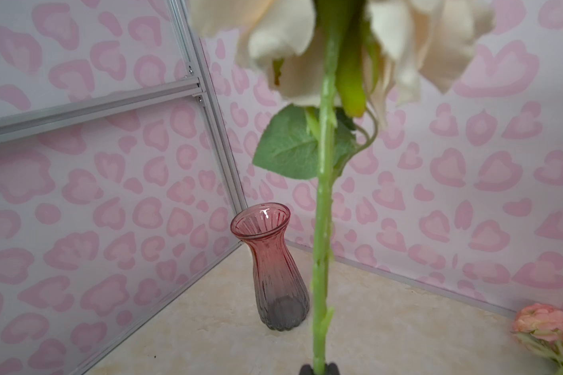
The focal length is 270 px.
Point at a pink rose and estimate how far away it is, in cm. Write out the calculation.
Position in the image: (540, 320)
Endpoints: (540, 338), (549, 305)
Apparent span = sqrt((549 - 540)^2 + (338 - 305)^2) = 34 px
Physical span ≈ 4.9 cm
Distance = focal length * physical span / apparent span = 270 * 4.9 / 34 = 38.9 cm
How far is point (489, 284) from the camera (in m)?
0.508
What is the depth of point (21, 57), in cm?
42.2
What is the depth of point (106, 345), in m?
0.604
